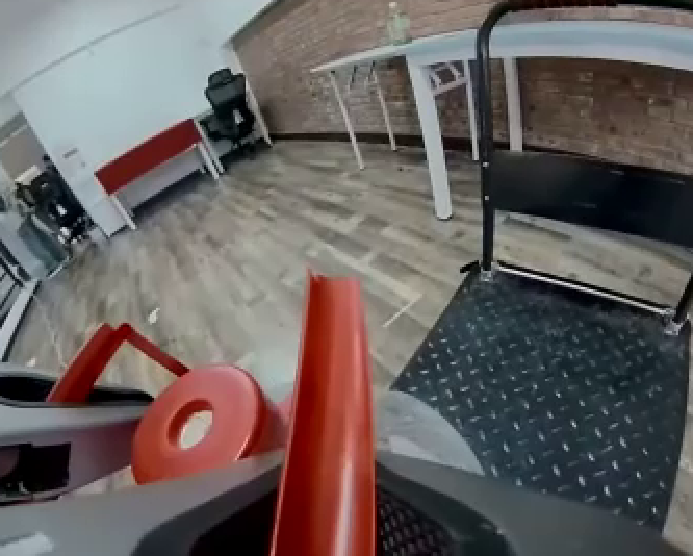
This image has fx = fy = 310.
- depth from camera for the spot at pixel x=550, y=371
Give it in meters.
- around 0.57 meters
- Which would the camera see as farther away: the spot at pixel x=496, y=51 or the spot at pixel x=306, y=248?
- the spot at pixel x=306, y=248
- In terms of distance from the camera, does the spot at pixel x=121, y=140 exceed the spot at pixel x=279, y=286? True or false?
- true
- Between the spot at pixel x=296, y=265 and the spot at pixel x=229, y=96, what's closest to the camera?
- the spot at pixel x=296, y=265
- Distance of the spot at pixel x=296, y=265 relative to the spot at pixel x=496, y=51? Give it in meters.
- around 1.16 meters
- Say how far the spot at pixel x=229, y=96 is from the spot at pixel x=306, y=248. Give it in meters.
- around 2.67 meters
